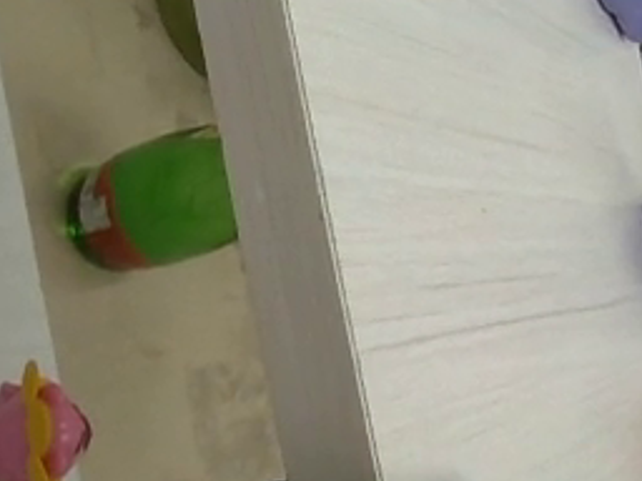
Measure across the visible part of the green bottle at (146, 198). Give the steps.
True size ≈ 6.4 cm
Edge pixels: (132, 147), (165, 263)
Size in the image = √((165 - 132)² + (263 - 147)²) = 121 px
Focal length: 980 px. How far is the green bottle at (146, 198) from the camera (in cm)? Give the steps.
Depth = focal length × true size / size in the image = 980 × 6.4 / 121 = 51.8 cm
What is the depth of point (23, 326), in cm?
42.5
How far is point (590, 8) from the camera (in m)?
0.264
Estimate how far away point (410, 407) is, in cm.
14.0
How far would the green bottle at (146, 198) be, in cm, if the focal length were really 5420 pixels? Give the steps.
Depth = focal length × true size / size in the image = 5420 × 6.4 / 121 = 286.7 cm
